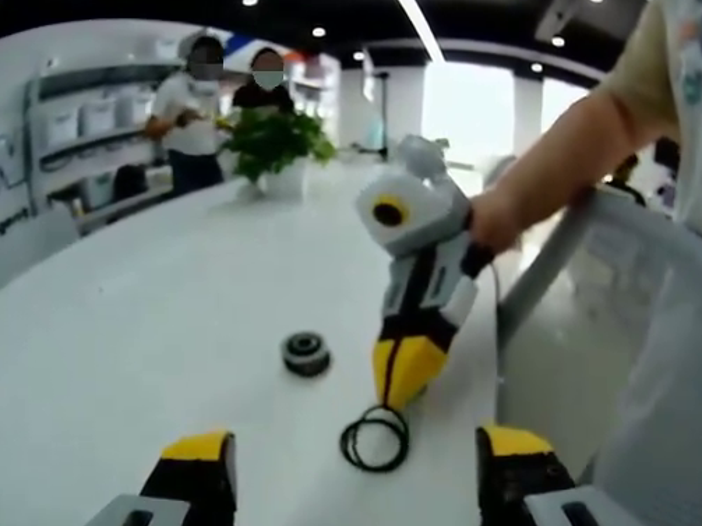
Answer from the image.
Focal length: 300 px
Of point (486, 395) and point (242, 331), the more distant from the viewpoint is point (242, 331).
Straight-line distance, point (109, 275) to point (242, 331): 38 cm.
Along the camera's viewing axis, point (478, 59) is 388 cm out.
